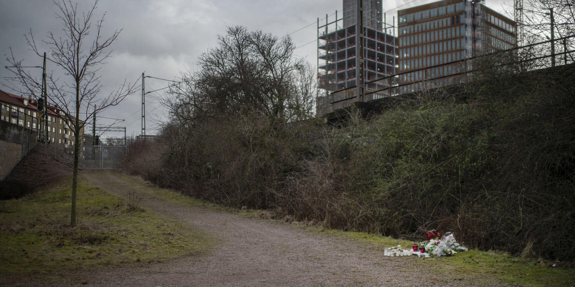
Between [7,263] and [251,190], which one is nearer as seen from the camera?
[7,263]

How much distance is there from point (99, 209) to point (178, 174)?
283 inches

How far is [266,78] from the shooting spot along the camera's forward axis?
18.2 m

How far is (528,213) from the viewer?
28.3ft

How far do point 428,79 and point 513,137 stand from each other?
4.84 metres

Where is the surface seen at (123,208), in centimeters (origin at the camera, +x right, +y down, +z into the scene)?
(-520, 207, 1277)

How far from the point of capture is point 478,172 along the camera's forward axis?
1045 centimetres

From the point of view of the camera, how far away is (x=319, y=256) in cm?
762

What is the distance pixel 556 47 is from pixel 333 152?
7.12 m

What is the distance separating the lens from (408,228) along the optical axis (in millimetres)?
10523

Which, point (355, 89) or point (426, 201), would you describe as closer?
point (426, 201)

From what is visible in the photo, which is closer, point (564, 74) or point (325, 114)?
point (564, 74)

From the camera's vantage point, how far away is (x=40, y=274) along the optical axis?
5.60 m

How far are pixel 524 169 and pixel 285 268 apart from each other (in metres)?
5.93

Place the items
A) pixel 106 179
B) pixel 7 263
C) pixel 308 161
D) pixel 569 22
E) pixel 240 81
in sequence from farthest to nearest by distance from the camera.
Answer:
pixel 106 179 → pixel 240 81 → pixel 308 161 → pixel 569 22 → pixel 7 263

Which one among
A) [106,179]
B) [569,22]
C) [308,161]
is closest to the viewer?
[569,22]

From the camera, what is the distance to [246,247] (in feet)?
27.6

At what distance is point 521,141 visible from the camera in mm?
9180

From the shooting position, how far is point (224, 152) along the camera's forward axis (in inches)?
626

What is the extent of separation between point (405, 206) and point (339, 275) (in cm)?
511

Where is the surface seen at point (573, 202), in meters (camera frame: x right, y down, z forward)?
(5.65, 1.16, 7.96)

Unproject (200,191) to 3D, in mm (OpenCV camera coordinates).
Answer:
(-3865, 2141, 17828)

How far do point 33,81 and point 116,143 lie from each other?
31780 millimetres
